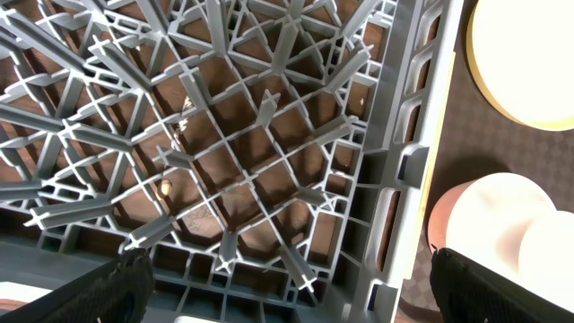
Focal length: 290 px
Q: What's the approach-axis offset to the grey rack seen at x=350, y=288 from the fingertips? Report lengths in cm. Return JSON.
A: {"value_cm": 10.1}
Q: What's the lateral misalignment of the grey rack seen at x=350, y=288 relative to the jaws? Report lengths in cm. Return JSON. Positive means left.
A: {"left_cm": -5.1}
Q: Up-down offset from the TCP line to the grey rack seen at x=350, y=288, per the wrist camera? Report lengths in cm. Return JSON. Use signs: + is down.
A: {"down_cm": 12.9}
